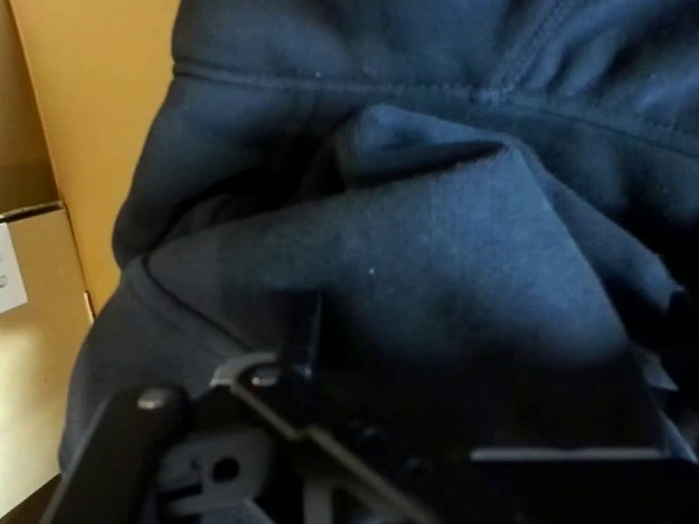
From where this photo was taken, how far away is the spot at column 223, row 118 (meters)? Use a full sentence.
The range from the camera to the spot at column 223, row 118 is 0.196 meters.
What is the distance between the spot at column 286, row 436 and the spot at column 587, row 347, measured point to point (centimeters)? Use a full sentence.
The estimated distance from the spot at column 587, row 347 to the spot at column 286, row 436 is 8.0 centimeters.
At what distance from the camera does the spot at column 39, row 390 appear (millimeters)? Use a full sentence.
The spot at column 39, row 390 sits 416 millimeters from the camera.
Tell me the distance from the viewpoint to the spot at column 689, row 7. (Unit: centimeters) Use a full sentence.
From the lens, the spot at column 689, row 7 is about 15.8 centimeters away.
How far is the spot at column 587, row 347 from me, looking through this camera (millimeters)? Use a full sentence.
In camera coordinates, the spot at column 587, row 347 has a depth of 145 millimeters.
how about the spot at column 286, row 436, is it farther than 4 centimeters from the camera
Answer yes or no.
yes
